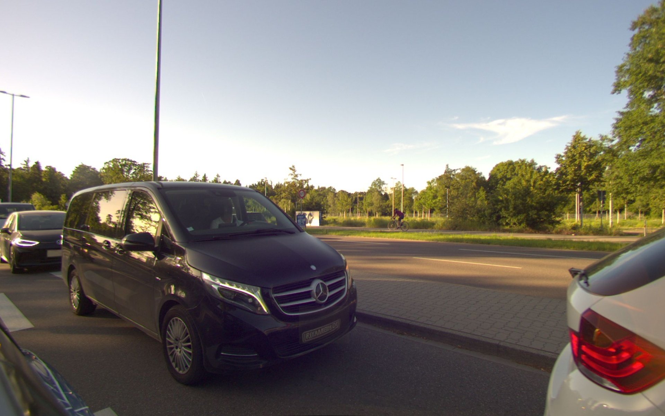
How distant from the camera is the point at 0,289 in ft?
22.1

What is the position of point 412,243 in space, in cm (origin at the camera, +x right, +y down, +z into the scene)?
(399, 167, 1614)

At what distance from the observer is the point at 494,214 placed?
24505mm

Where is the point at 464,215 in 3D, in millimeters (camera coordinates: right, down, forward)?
(10314, 643, 25922)

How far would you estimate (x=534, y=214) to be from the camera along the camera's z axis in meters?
21.8

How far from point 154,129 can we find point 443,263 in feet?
33.9

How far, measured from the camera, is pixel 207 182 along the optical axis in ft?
13.8

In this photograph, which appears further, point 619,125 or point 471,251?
point 619,125

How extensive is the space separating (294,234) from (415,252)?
9.07 meters

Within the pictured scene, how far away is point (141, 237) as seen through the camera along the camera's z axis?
398 centimetres

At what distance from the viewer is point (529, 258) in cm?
1035

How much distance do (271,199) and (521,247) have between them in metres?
13.8

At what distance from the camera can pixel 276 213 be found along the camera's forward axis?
4.51 metres

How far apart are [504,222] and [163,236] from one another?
23710 mm

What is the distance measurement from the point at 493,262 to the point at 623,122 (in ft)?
95.2

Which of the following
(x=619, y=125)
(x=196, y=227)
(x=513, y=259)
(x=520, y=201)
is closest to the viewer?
(x=196, y=227)

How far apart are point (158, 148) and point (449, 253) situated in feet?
34.9

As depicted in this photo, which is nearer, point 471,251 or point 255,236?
point 255,236

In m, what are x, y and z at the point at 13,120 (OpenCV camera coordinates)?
(-29.20, -7.81, 32.16)

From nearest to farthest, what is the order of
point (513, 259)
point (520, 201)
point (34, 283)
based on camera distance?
1. point (34, 283)
2. point (513, 259)
3. point (520, 201)

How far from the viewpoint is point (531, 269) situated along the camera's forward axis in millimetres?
8371

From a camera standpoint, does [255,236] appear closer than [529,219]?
Yes

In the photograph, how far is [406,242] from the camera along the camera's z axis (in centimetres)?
1680
